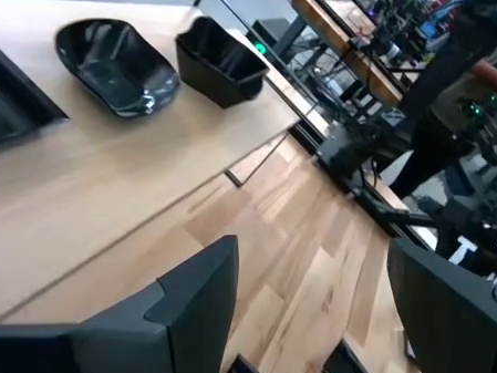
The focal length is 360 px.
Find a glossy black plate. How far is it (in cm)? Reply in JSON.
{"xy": [110, 58], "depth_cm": 28.0}
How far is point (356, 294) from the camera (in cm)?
59.0
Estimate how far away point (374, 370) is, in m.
0.515
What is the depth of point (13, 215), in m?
0.186
